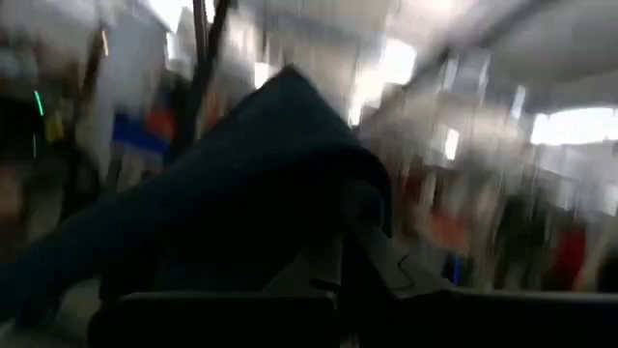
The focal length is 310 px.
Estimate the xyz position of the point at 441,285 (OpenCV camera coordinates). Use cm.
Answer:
(2.5, 2.1, 5.9)

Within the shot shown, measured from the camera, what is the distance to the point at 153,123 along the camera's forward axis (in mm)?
2419

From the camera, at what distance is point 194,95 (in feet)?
2.233

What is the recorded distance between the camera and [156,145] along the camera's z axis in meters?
2.341

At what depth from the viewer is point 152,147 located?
7.649ft

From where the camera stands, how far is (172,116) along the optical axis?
2.463m

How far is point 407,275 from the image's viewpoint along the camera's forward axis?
0.064 meters

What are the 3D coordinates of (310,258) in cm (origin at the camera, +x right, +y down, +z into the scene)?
(0.0, 1.9, 7.2)

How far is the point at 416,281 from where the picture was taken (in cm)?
6.1

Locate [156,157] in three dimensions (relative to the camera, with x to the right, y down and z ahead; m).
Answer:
(-1.144, -0.138, 2.316)

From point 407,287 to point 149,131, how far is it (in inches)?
105.07

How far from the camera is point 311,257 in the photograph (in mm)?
72

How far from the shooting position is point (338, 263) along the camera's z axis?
0.229 feet
